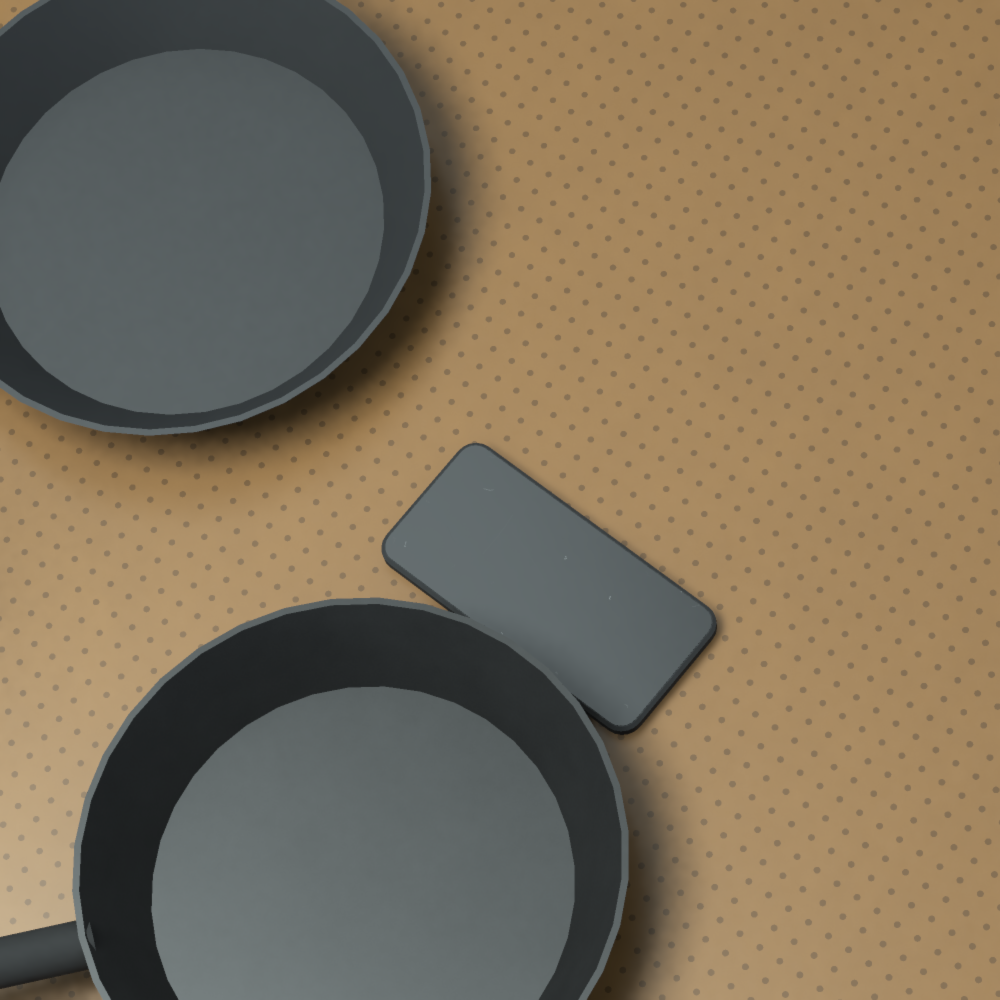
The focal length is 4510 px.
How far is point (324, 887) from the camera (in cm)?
196.2
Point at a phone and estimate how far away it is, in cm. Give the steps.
Location: (550, 585)
Opposite edges: (423, 493), (676, 682)
Apparent span = sqrt((676 - 423)^2 + (682 - 493)^2) = 316 px
Real span ≈ 14.6 cm
Depth = focal length * real span / apparent span = 4510 * 14.6 / 316 = 208.4 cm
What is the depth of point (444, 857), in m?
1.961
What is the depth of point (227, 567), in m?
2.026
